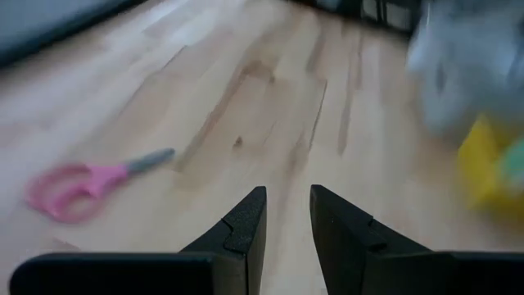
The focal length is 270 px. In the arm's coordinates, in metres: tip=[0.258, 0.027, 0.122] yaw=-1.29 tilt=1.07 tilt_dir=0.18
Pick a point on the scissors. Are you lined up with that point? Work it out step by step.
Scissors: at (104, 177)
Where the gripper would land if lowered straight down: (245, 285)
Error right in the picture ≈ -0.137 m
Error up in the picture ≈ 0.081 m
Picture right, in the arm's axes = (cos(yaw), sin(yaw)) = (cos(-1.29), sin(-1.29)) = (0.277, -0.961)
Picture up, in the arm's axes = (-sin(yaw), cos(yaw)) = (0.961, 0.277)
Move = error right * picture right + error up * picture up = -0.137 * (0.277, -0.961) + 0.081 * (0.961, 0.277) = (0.040, 0.154) m
New position = tip + move = (0.258, 0.027) + (0.040, 0.154) = (0.298, 0.181) m
Distance to move = sqrt(0.040^2 + 0.154^2) = 0.159 m
Lined up (within 0.02 m)? 0.159 >= 0.02, so no
